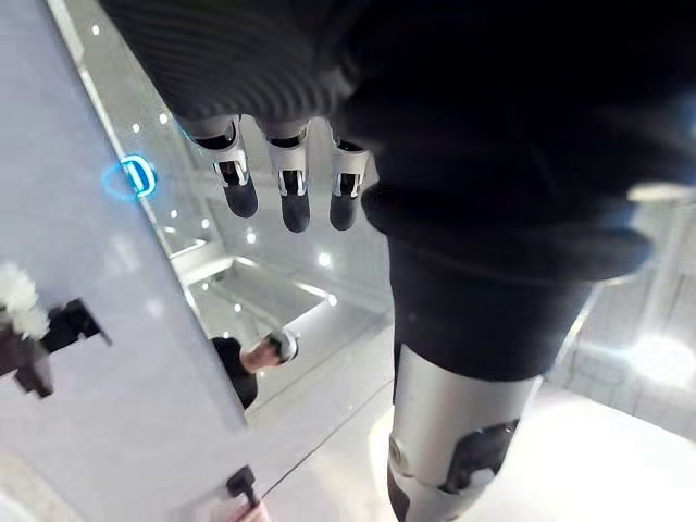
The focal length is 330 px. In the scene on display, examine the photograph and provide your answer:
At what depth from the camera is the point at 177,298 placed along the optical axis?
64.1cm

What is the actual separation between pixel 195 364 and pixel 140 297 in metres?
0.18

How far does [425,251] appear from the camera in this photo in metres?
0.06

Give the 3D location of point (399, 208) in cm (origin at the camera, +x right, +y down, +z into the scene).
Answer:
(0.9, -1.2, 6.4)

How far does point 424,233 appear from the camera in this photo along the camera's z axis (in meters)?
0.06

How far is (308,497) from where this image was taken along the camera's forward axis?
0.89 meters

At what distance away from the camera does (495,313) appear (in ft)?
0.21

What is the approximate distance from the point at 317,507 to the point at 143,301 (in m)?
0.71

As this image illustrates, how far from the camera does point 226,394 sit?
73.5 cm

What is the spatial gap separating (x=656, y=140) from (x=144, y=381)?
2.505ft

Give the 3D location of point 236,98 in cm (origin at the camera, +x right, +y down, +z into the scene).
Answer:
(-2.9, -4.2, 7.9)

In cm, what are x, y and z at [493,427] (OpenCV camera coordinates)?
(3.4, 3.9, 8.0)

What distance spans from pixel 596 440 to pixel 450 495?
1.87m

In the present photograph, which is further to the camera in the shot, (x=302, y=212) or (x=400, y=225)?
(x=302, y=212)

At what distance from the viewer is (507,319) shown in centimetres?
6.5

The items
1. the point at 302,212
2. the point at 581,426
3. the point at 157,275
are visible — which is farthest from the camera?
the point at 581,426

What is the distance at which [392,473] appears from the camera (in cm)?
10.6

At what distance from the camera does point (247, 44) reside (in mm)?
63

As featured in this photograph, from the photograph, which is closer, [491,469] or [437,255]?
[437,255]

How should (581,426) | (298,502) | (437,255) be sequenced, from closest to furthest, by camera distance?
(437,255) < (298,502) < (581,426)

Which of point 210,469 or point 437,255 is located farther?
point 210,469

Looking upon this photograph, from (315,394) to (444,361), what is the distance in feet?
3.17

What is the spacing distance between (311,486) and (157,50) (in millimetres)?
1061
